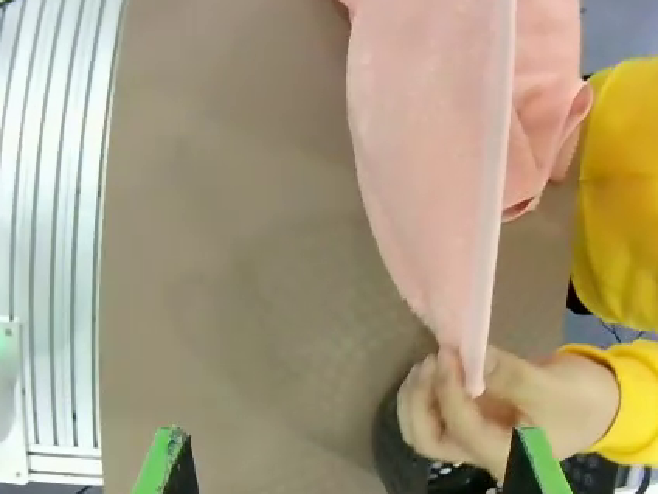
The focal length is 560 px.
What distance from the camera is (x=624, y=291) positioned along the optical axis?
0.674 m

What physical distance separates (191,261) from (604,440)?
0.450m

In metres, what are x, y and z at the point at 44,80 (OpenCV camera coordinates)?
(-0.389, -0.236, 0.685)

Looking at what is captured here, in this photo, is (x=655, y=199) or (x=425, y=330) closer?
(x=655, y=199)

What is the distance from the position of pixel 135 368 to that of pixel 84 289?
17.9 centimetres

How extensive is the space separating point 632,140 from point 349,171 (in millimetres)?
353

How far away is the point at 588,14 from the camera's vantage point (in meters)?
1.713

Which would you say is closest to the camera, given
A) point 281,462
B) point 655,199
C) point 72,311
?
point 655,199

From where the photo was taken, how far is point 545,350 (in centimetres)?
72.1

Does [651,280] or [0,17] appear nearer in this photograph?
[651,280]

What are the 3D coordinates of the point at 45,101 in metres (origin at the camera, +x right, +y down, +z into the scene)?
(-0.385, -0.205, 0.687)

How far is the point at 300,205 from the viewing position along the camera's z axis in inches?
24.92

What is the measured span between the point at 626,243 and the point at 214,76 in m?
0.531

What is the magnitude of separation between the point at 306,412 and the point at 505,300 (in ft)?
0.951

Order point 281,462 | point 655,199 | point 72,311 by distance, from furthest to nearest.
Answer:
point 72,311 > point 281,462 > point 655,199

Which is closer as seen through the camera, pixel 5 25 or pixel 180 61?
pixel 180 61

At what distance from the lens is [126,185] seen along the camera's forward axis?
0.587 meters

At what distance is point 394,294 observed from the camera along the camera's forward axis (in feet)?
2.179

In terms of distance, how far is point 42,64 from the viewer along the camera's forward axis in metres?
0.684

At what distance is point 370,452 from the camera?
0.669 metres

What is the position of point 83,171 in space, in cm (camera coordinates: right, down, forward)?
(-32.9, -10.5, 70.3)

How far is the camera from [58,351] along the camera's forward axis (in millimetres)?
706

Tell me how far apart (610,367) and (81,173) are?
2.168 ft
